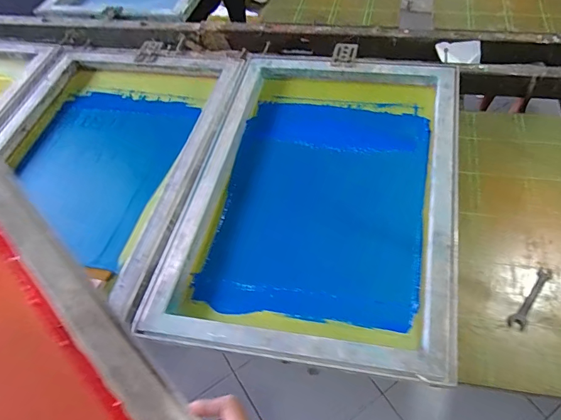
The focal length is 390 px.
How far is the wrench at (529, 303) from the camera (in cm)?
60.8
